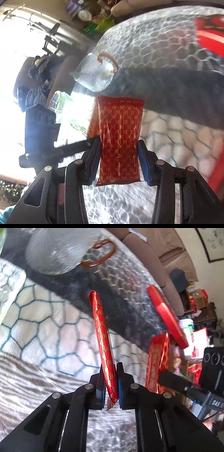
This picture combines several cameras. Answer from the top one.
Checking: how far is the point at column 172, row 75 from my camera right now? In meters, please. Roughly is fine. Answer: I'd estimate 0.15 meters.
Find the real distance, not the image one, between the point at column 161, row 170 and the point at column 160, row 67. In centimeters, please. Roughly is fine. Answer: That's roughly 18 centimeters.
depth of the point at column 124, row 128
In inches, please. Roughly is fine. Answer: It's about 4 inches away.
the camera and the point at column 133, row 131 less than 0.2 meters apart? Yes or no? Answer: yes
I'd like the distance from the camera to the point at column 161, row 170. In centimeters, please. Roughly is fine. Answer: That's 6 centimeters.
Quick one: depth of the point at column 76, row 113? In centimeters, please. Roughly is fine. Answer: Around 32 centimeters.
